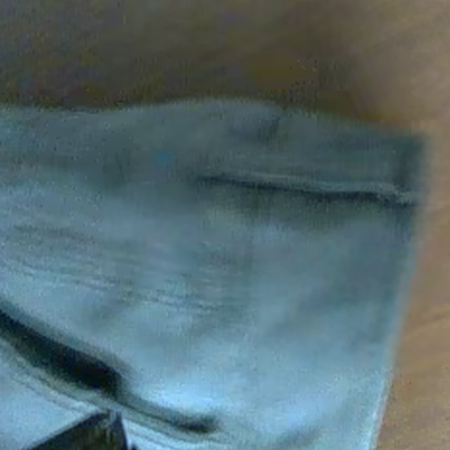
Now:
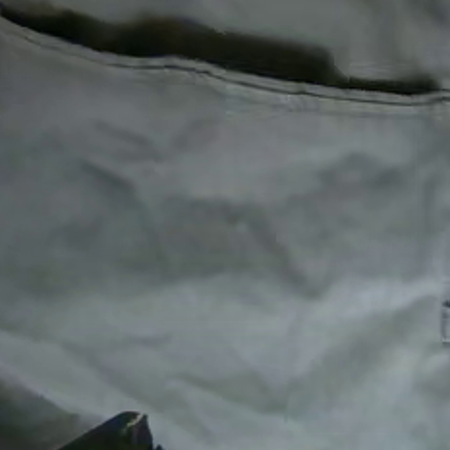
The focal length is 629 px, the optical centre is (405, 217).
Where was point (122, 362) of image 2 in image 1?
out of view
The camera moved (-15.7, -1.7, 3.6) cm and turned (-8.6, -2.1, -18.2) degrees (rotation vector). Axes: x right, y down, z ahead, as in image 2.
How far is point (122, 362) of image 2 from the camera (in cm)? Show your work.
Match in image 1: out of view, so can't triangulate
Depth ≈ 26.3 cm
